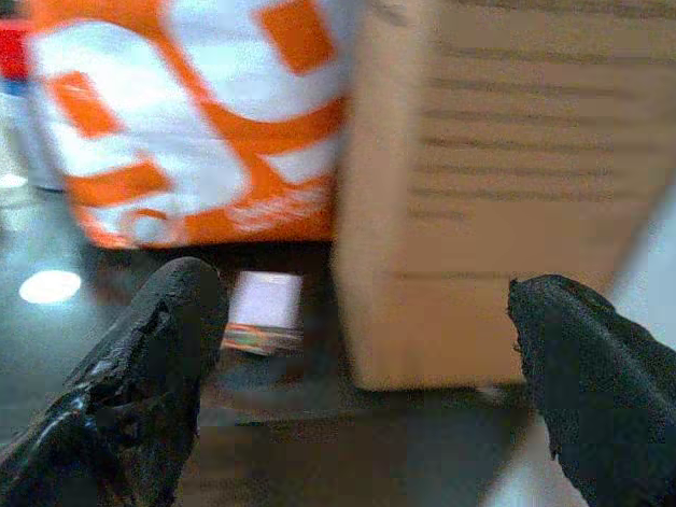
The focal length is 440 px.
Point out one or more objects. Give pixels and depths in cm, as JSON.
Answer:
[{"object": "cardboard box", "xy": [510, 189], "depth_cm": 24.9}]

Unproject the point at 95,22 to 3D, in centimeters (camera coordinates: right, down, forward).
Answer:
(-19.0, -18.1, 33.7)

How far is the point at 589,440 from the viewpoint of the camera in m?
0.074

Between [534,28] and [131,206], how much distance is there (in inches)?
14.25

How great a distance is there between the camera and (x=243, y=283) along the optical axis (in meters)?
0.425

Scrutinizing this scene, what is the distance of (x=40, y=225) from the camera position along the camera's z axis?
494 millimetres

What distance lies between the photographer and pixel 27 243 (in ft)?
1.535

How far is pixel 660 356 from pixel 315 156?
36.8 cm

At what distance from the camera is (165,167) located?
392mm

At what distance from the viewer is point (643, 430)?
0.062 metres

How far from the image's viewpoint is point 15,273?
43.2 centimetres

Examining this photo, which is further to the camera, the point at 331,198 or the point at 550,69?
the point at 331,198

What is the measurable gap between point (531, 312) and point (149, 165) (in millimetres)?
377

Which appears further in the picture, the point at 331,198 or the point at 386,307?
the point at 331,198

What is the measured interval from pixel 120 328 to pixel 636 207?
0.285 m

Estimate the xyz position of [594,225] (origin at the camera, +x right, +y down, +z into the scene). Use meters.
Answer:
(0.156, -0.017, 0.264)

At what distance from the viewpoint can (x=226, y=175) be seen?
40.3 centimetres

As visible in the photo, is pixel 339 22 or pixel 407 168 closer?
pixel 407 168
